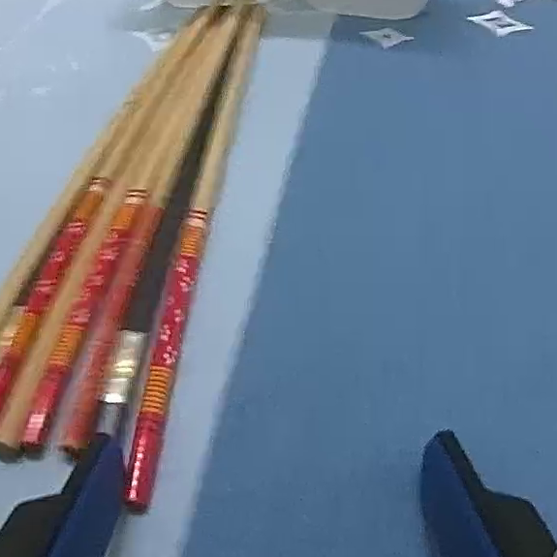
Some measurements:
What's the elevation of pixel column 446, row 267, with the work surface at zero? 0.0 centimeters
